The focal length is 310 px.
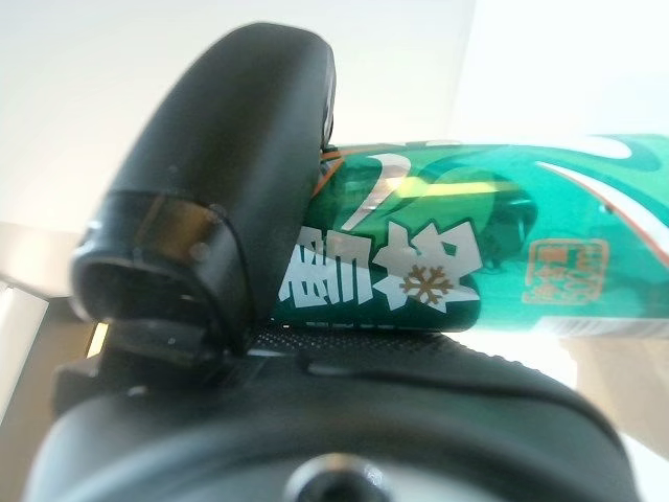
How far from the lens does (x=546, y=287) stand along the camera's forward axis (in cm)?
7.3

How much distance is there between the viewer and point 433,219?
7.3 centimetres

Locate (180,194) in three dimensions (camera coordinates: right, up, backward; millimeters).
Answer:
(-21, 9, -53)

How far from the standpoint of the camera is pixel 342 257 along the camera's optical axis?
75 mm

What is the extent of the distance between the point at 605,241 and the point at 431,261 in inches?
1.47

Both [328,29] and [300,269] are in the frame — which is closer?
[300,269]

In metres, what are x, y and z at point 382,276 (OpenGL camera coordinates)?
(0.018, -0.007, -0.076)

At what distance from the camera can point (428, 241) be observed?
73 millimetres

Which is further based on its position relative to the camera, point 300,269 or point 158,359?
point 300,269

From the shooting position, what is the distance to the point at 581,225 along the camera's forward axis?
0.070 metres

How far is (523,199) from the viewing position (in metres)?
0.072

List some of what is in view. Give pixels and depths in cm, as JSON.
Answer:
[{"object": "can", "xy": [492, 272], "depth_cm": 7.4}]

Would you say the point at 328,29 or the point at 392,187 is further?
the point at 328,29

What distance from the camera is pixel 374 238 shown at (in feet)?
0.242

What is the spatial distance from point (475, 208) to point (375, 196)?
0.073 feet

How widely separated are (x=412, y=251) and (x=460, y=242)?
0.036 ft

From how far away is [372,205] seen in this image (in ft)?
0.244

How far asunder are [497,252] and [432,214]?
0.017 meters
